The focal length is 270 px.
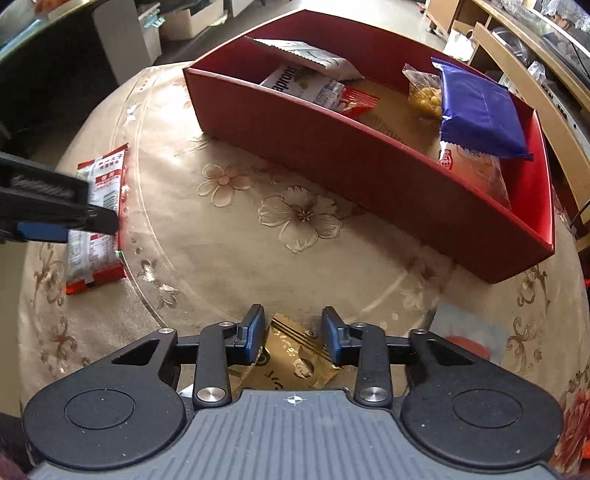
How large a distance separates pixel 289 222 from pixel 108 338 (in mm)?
151

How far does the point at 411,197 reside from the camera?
15.4 centimetres

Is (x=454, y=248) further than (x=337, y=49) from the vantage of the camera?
No

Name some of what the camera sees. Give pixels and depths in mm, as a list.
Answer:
- blue packet (479, 111): 144 mm
- gold packet (295, 358): 125 mm
- light blue wrapper (465, 329): 155 mm
- red box (369, 166): 154 mm

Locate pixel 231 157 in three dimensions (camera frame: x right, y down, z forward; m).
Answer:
(-0.050, -0.073, 0.208)

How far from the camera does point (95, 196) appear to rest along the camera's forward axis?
0.182m

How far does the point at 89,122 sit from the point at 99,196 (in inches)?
5.80

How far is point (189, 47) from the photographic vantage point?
0.563 meters

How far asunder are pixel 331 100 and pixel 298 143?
52 mm

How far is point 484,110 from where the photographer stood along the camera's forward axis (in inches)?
5.68

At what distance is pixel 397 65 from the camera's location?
228mm

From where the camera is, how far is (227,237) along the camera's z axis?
182 millimetres

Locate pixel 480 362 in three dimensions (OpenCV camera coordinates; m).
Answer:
(0.054, 0.033, 0.062)

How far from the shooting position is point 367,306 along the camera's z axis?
0.167 metres

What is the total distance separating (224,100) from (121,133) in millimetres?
141

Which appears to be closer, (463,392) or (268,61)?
(463,392)

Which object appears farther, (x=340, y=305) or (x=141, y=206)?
(x=141, y=206)

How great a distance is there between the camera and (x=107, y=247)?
166 mm
